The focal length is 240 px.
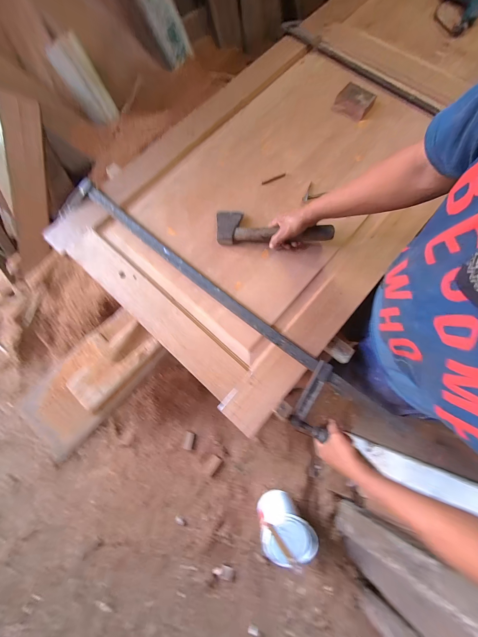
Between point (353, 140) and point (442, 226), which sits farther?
point (353, 140)

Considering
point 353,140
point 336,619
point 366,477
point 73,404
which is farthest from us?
point 336,619

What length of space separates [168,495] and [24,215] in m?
1.42

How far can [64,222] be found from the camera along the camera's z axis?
708mm

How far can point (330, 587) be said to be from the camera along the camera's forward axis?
1.08m

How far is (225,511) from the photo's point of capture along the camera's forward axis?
44.97 inches

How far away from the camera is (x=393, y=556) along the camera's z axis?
2.851 ft

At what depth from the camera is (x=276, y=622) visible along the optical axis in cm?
108.9

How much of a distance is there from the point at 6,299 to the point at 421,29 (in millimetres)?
2113

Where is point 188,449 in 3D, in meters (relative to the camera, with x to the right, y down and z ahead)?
(-0.253, 0.657, 1.194)

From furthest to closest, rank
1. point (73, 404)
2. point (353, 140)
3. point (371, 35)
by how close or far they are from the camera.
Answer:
point (371, 35) > point (353, 140) > point (73, 404)

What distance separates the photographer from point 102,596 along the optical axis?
3.653 feet

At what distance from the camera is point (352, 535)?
3.488 ft

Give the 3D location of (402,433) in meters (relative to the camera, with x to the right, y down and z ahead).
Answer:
(0.696, 0.490, 1.009)

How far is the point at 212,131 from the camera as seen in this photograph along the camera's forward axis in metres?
0.79

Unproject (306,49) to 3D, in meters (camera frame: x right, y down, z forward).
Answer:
(0.246, -0.978, 0.865)

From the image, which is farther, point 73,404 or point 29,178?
point 29,178

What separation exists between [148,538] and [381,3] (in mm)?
2451

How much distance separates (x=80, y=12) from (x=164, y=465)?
188.4 centimetres

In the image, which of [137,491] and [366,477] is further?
[137,491]

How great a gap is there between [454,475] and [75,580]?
1.67 m

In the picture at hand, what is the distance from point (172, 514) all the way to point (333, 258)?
53.25 inches

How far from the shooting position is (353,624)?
3.464 feet
